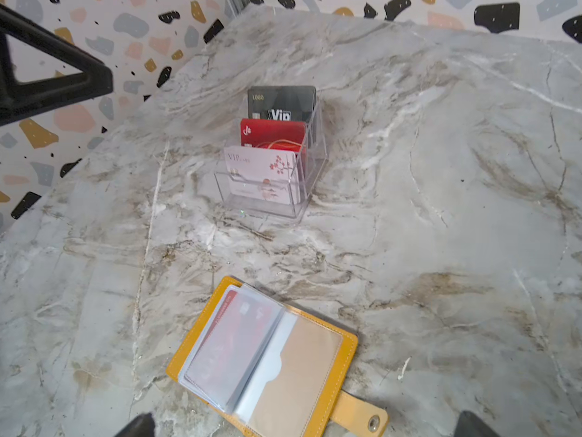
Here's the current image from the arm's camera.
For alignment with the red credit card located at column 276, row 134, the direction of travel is left.
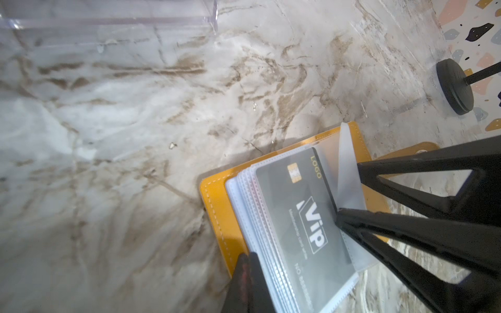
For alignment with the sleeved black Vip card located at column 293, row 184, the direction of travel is right.
